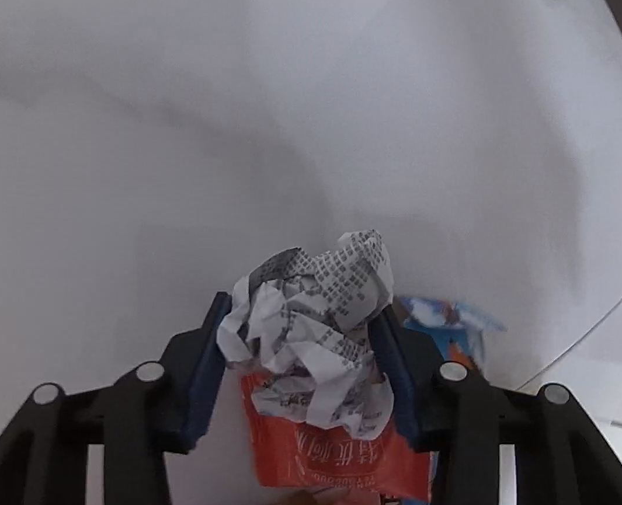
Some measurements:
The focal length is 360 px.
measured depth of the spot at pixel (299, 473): 10.9 cm
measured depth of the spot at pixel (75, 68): 10.7 cm
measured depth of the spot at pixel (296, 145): 13.8 cm
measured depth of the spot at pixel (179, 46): 12.2 cm
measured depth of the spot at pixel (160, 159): 12.0 cm
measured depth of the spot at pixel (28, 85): 10.0 cm
